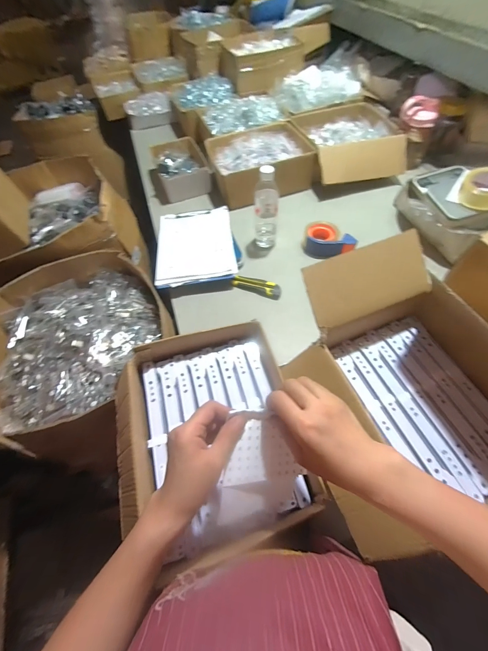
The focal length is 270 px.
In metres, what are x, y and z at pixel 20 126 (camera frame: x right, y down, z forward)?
(-1.090, -0.971, 1.293)

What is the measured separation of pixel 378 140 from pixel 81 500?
63.05 inches

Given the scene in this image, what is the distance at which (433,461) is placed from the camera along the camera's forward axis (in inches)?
17.27

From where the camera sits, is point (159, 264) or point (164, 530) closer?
point (164, 530)

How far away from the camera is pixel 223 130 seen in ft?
3.258

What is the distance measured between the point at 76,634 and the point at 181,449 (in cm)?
20.1

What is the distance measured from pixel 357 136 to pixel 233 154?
19.50 inches

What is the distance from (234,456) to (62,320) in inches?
23.07

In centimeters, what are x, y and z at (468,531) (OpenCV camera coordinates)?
(20.8, 19.1, 25.8)

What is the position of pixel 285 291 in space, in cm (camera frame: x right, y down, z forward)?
(11.2, -9.2, 72.8)

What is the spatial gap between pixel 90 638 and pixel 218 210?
0.915 meters

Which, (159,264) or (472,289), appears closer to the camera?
(472,289)

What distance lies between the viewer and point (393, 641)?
204mm

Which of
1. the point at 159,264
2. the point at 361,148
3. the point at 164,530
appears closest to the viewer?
the point at 164,530

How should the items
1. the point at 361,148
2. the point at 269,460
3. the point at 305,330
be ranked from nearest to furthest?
the point at 269,460
the point at 305,330
the point at 361,148

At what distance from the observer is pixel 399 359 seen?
529 millimetres

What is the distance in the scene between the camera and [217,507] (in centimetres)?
42.7

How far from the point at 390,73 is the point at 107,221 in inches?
49.22

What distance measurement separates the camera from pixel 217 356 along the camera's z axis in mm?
543

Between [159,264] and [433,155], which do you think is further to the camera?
[433,155]

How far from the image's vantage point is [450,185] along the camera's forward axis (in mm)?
753

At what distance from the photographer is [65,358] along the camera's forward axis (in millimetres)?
644

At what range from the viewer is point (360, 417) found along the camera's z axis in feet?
1.369
